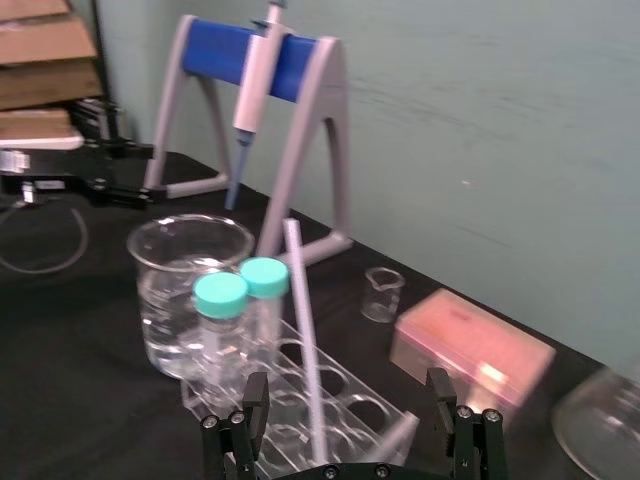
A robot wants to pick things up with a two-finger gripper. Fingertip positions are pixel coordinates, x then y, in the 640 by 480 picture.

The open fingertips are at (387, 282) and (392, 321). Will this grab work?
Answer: Yes

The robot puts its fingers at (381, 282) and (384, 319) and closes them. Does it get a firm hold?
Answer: Yes

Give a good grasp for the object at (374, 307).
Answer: [[354, 292], [406, 306]]

